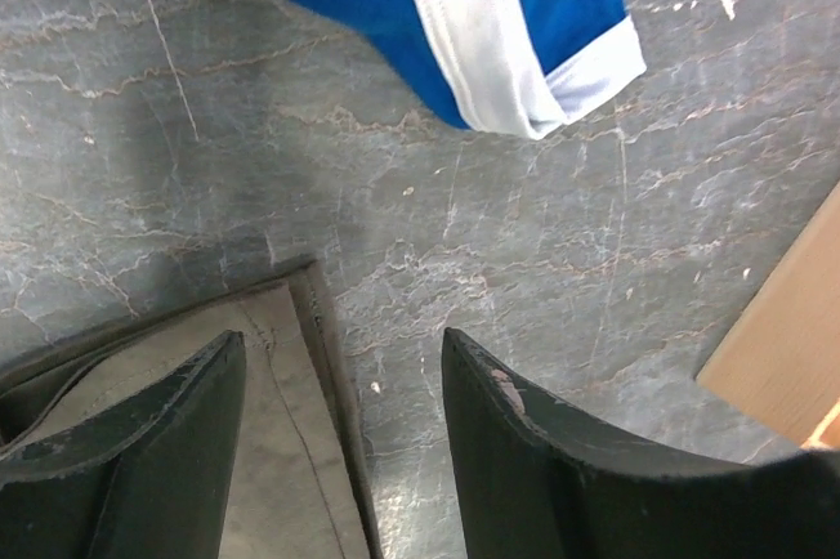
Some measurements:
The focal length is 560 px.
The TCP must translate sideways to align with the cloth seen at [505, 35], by 4.0 cm to the right.
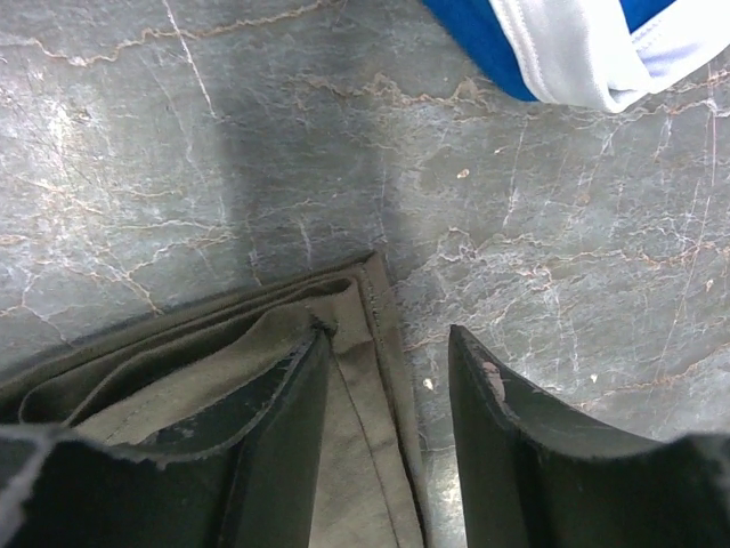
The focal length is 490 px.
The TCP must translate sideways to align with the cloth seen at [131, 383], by 7.2 cm to the left.
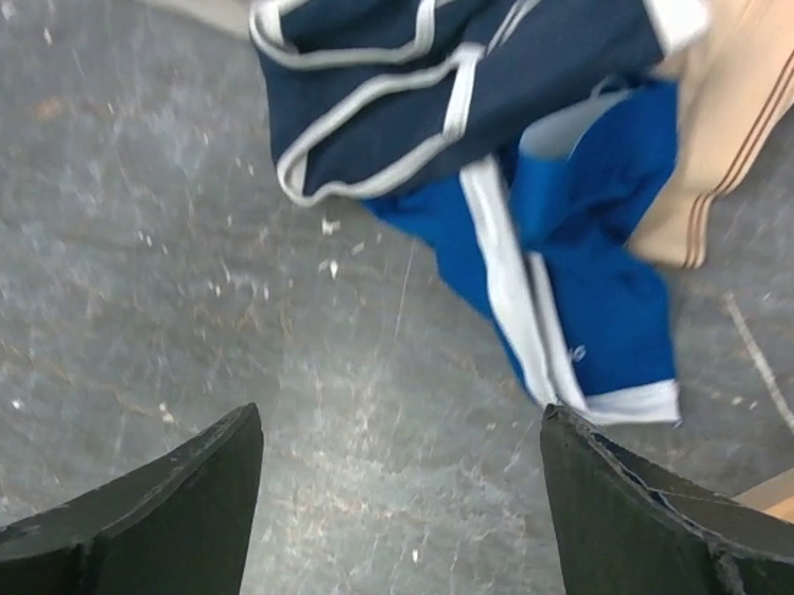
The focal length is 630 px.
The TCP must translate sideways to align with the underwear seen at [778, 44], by 16.1 cm to the right.
